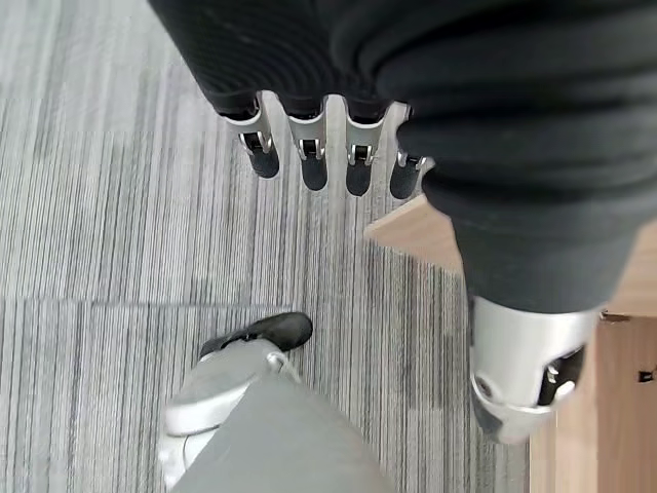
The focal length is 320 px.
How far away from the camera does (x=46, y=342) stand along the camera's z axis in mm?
488

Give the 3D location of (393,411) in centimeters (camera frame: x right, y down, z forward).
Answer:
(10.8, 27.4, 60.6)

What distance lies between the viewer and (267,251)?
57.1 centimetres

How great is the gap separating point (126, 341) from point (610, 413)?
2.966ft

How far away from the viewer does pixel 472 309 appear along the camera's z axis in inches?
3.07

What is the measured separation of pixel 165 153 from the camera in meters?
0.55

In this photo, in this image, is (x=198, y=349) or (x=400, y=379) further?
(x=400, y=379)

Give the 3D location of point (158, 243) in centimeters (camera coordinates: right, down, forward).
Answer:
(-29.3, -3.6, 53.2)

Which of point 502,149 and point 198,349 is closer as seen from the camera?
point 502,149

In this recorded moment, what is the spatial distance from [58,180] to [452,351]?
0.75m

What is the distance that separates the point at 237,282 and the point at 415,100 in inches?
21.04

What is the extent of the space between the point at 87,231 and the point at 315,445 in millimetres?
540

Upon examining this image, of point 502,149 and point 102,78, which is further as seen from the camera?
point 102,78

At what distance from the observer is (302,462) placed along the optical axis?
13.9cm

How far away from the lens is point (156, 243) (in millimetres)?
531

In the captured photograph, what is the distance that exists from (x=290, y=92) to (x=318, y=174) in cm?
10.2

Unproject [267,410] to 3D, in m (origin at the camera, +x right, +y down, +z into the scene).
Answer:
(-0.040, 0.084, 0.186)

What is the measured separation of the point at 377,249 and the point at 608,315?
1.572 ft

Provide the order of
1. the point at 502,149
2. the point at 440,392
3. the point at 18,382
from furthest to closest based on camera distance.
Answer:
the point at 440,392 → the point at 18,382 → the point at 502,149

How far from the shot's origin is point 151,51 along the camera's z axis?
1.815 ft

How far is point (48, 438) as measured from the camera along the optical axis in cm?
47.8

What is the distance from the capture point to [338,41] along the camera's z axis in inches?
2.31

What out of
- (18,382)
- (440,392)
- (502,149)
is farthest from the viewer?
(440,392)
